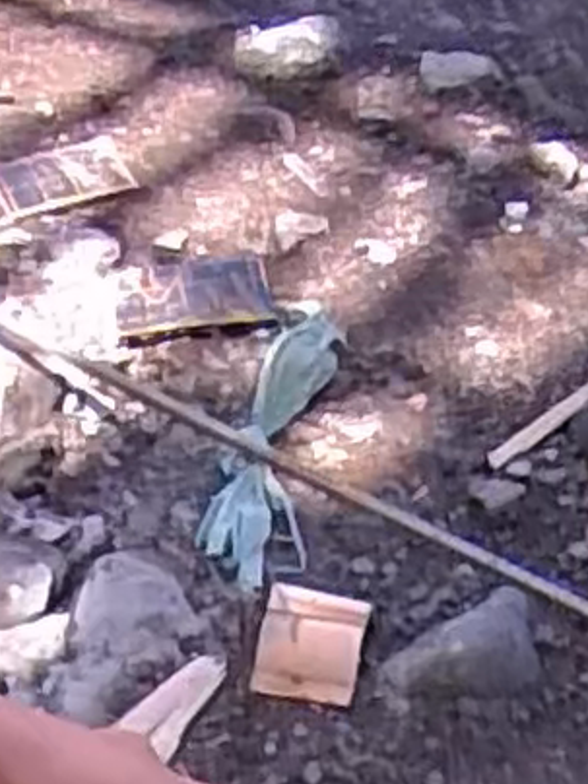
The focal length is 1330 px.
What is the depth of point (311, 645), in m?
0.723
